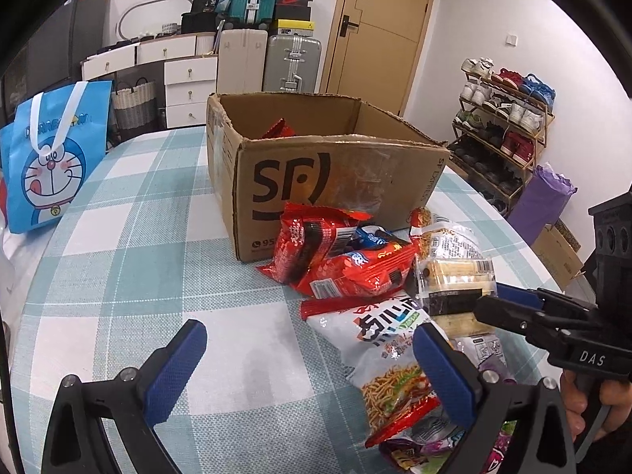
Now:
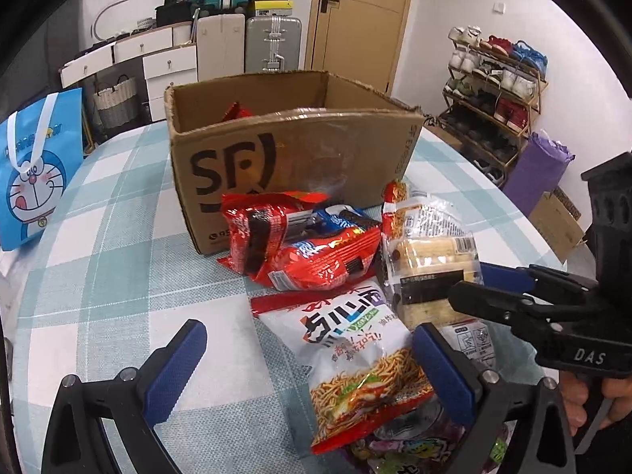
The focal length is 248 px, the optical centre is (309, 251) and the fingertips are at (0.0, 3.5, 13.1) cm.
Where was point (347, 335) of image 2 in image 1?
[400, 332]
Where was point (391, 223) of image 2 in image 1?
[419, 244]
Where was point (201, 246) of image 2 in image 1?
[242, 253]
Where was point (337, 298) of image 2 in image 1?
[383, 303]
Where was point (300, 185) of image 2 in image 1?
[342, 204]
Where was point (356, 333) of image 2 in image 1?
[407, 330]
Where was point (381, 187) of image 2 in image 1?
[407, 213]
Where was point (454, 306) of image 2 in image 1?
[478, 318]
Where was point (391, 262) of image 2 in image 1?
[421, 278]
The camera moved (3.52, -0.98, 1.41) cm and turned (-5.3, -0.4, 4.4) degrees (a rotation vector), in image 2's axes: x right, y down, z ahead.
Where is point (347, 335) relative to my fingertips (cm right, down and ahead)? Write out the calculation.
In image 1: (400, 332)
Lens distortion: too large to triangulate
Estimated depth ~ 12.1 cm
Right of the camera ~ 2.0 cm
Down from the camera ~ 4.3 cm
Offset = (right, down, depth) - fingertips = (2.0, 4.3, 12.1) - (0.0, 3.5, 13.1) = (2.0, 0.8, -1.0) cm
Is that point where the fingertips would close? yes
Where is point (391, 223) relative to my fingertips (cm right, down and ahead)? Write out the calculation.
In image 1: (419, 244)
Lens distortion: too large to triangulate
Estimated depth ~ 19.3 cm
Right of the camera ~ 6.7 cm
Down from the camera ~ -2.3 cm
Offset = (right, down, depth) - fingertips = (6.7, -2.3, 19.3) - (0.0, 3.5, 13.1) = (6.7, -5.8, 6.2) cm
Is that point where the fingertips would close? no
